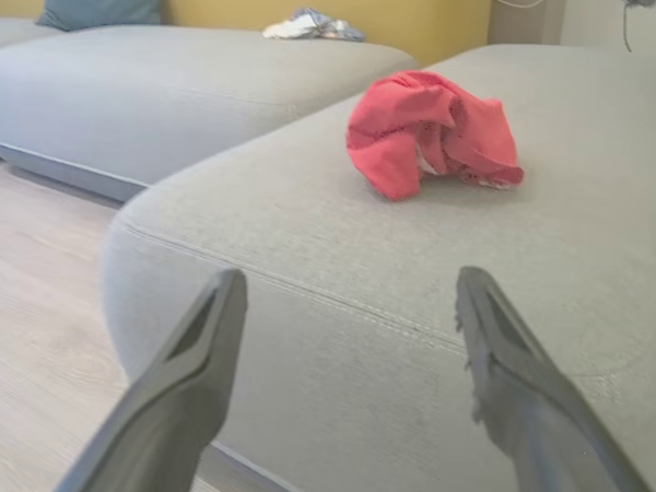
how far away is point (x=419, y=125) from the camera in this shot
17.3 in.
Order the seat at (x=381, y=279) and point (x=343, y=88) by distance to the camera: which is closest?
The seat at (x=381, y=279).
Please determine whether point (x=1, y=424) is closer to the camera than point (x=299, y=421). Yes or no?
No.
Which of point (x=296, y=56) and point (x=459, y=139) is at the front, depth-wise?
Point (x=459, y=139).
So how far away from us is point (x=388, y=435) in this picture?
15.8 in.
